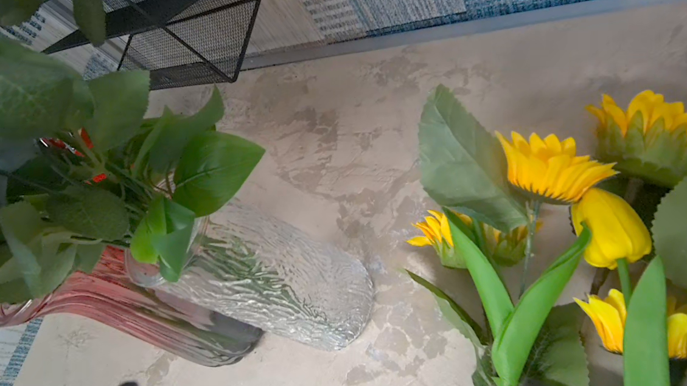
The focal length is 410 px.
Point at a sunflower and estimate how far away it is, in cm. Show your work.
Pixel: (556, 174)
Endpoints: (554, 203), (557, 137)
Size in pixels = sqrt((557 - 554)**2 + (203 - 137)**2) = 66 px
Physical size ~ 4.0 cm
Depth = focal length * physical size / size in pixels = 410 * 4.0 / 66 = 24.8 cm
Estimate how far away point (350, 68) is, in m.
0.515
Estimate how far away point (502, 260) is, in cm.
29.8
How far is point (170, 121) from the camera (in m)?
0.232
